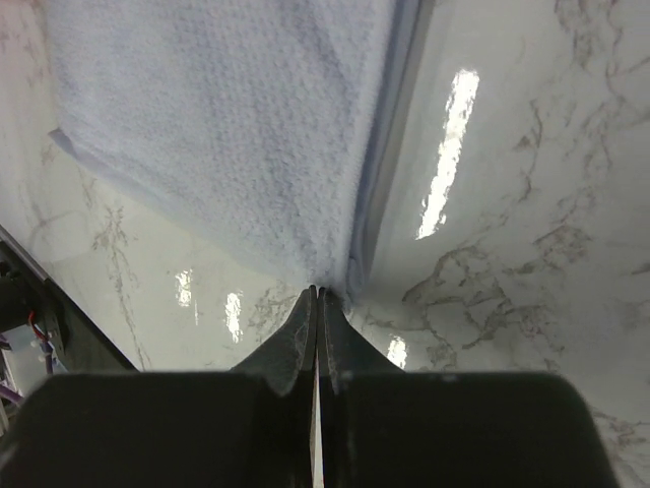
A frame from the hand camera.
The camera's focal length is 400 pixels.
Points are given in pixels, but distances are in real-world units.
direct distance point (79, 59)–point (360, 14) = 189mm
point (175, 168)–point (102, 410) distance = 183mm
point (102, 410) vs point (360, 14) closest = Point (102, 410)
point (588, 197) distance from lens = 93mm
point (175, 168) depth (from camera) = 198mm
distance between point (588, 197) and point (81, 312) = 433mm
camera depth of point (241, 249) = 185mm
